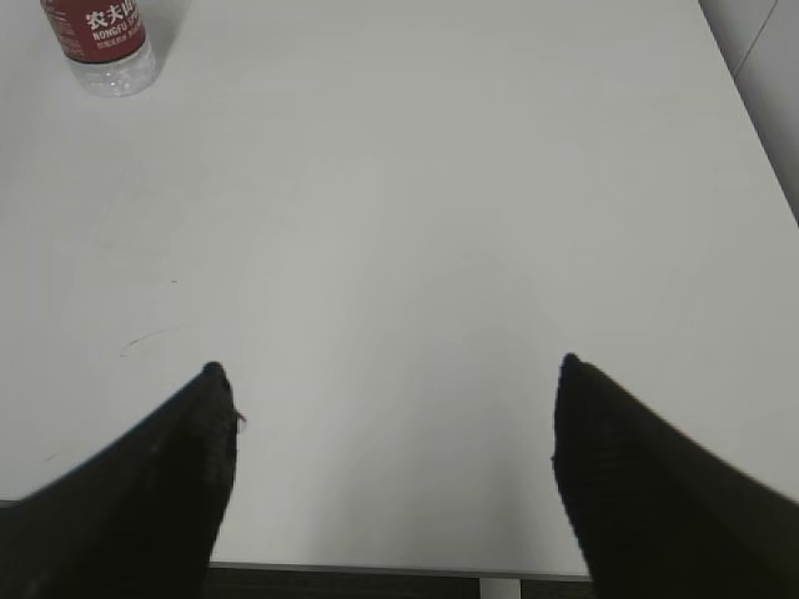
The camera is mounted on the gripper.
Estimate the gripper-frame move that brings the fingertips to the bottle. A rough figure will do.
left: 20 cm, up: 5 cm, forward: 37 cm
